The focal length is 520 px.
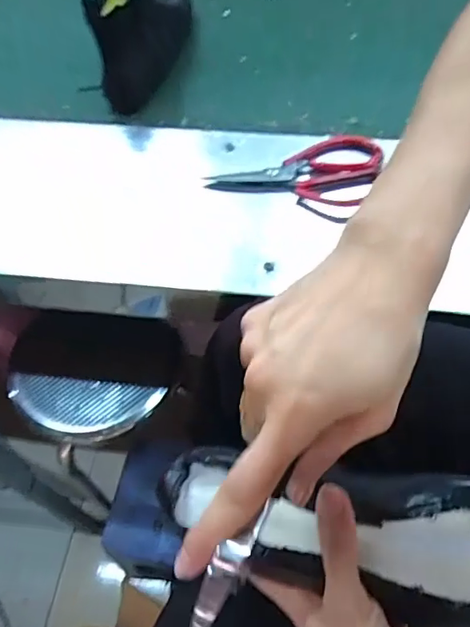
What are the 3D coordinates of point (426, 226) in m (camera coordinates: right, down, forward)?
(0.083, -0.036, 0.228)

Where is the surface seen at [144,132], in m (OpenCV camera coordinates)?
(-0.111, -0.220, 0.682)

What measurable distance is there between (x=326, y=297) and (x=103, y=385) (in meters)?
0.625

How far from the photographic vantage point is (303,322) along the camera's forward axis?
0.763 feet

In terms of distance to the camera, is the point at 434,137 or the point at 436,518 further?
the point at 436,518

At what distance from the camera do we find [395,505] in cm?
28.4

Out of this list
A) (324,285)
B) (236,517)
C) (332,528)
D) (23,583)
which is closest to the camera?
(236,517)

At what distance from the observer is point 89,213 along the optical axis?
713 mm

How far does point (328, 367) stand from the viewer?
0.709 ft

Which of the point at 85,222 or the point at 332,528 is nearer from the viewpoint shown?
the point at 332,528

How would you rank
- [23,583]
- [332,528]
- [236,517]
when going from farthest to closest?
[23,583], [332,528], [236,517]

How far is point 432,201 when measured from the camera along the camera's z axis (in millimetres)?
233

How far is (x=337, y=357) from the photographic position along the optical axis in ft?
0.710

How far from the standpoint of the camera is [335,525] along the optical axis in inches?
10.39

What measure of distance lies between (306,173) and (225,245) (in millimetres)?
122

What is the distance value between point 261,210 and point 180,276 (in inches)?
5.47

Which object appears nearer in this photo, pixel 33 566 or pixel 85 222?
pixel 85 222

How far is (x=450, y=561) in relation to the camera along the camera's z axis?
0.264 meters

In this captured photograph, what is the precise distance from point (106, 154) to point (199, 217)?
0.166m

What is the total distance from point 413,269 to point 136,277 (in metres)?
0.524

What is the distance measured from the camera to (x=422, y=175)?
23.9 cm

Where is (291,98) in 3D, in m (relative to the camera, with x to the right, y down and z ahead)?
(0.090, -0.330, 0.857)
